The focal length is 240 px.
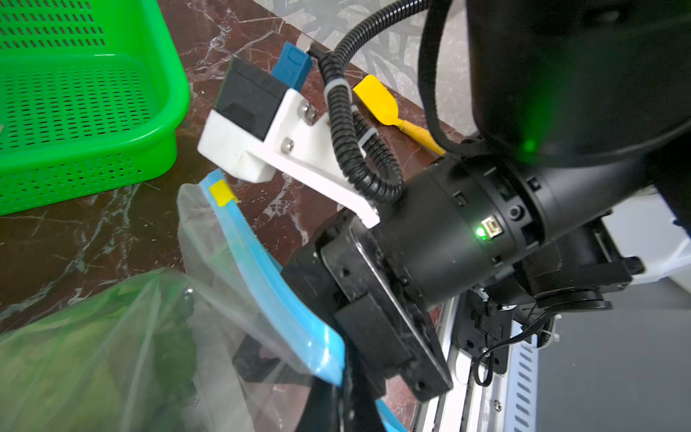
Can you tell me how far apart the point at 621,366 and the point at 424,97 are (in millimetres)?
494

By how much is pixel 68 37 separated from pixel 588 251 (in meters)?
0.605

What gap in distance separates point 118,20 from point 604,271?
578 millimetres

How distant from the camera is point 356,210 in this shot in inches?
4.02

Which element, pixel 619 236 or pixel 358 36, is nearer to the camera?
pixel 358 36

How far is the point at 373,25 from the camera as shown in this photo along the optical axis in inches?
4.39

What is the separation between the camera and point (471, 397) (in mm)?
273

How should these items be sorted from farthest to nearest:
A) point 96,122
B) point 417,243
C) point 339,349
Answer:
point 96,122, point 417,243, point 339,349

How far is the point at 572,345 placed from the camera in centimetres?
33.4

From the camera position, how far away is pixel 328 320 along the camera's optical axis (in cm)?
9.4

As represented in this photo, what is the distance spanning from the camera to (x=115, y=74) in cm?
32.1

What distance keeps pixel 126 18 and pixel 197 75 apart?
8.8 centimetres

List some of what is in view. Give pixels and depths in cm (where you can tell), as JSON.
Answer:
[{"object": "green basket", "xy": [74, 179], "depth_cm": 21.7}, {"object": "blue zip strip", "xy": [262, 269]}, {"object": "zip-top bag", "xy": [239, 299]}]

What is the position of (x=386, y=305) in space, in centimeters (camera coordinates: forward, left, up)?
(8.2, -1.4, -2.9)

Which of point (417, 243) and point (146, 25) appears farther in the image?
point (146, 25)

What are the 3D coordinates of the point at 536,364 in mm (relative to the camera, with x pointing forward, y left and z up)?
(308, -245, -179)

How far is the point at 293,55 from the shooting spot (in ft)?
0.373

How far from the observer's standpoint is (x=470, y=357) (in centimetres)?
28.7
